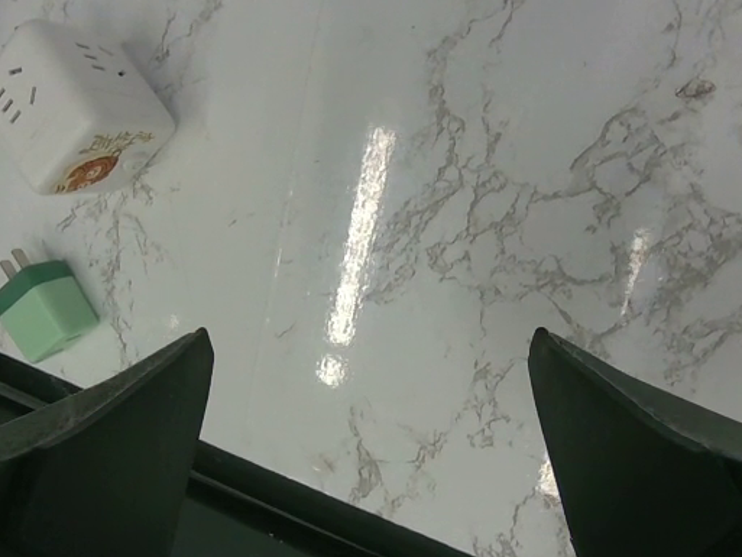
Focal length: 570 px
Ranking the objects by how close they appear to the image's bottom edge, closest first, does the loose mint plug rank above the white cube at (70, 106)? Yes
Sliding a ruler held flat across the picture from its top edge downward, which of the white cube at (70, 106) or the loose mint plug does the ruler reach first? The white cube
Would someone who claims the white cube at (70, 106) lies left of the image centre be mistaken? No
